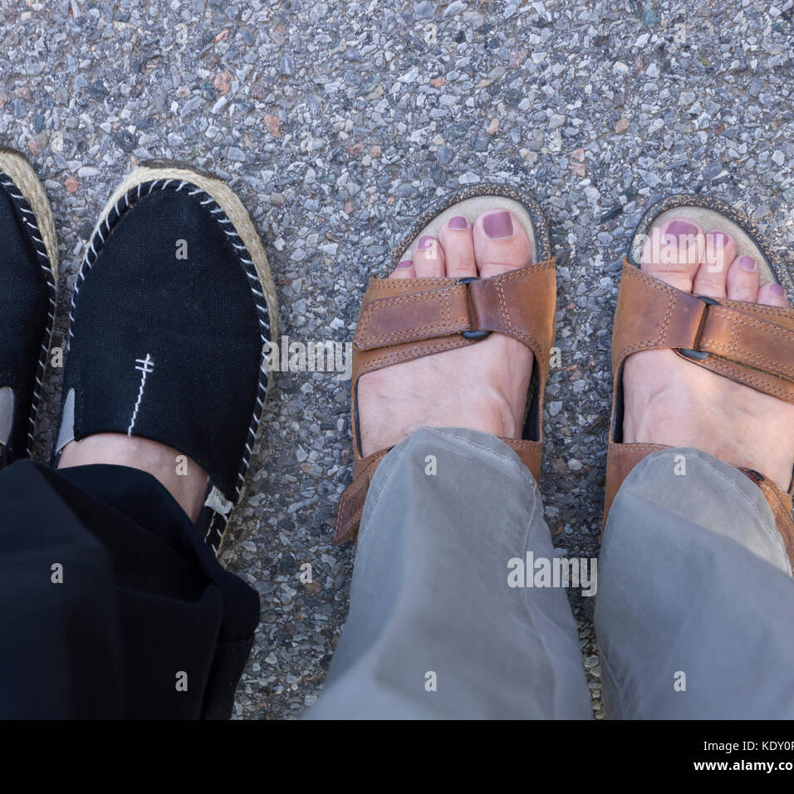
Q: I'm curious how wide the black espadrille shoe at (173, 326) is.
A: Somewhere near 4.6 in.
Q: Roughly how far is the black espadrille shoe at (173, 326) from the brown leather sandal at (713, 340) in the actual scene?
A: About 11.4 in apart.
